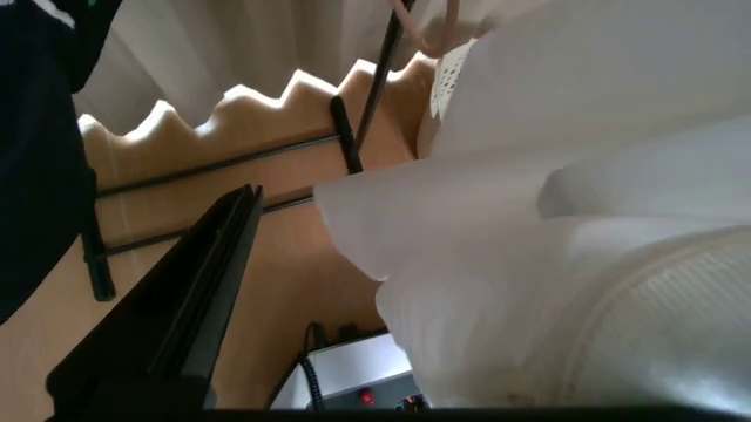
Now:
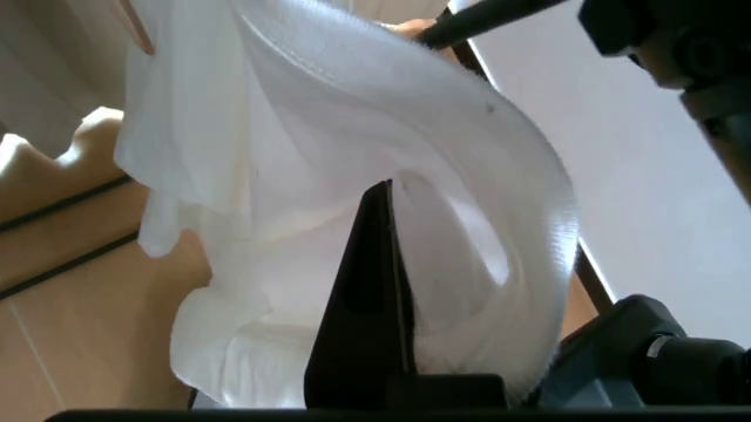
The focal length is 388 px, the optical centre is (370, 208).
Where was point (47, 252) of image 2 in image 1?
[171, 215]
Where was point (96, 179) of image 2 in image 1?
[224, 154]
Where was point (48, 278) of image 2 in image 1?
[168, 239]
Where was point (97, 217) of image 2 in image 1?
[218, 190]
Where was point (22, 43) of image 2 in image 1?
[193, 19]
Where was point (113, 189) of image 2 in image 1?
[236, 166]
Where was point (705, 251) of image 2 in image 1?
out of view
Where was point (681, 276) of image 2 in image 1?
out of view
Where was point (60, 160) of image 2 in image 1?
[198, 130]
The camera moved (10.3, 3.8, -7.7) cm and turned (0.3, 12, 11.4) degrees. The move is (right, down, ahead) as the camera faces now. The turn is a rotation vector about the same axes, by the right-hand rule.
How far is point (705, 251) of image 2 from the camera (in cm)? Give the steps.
In image 1: out of view, so can't triangulate
Depth by eye: about 110.8 cm
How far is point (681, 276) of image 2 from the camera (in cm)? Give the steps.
In image 1: out of view, so can't triangulate
Depth by eye: about 120.4 cm
